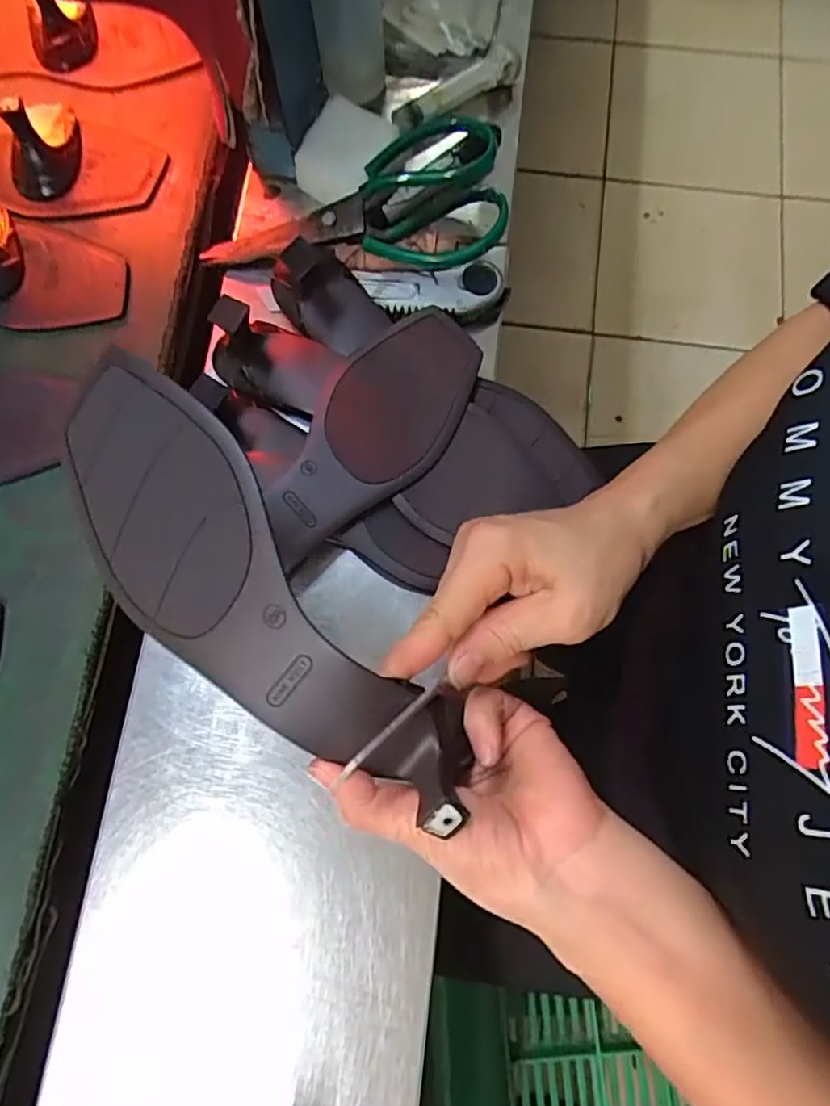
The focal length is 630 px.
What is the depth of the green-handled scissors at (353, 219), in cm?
42.8
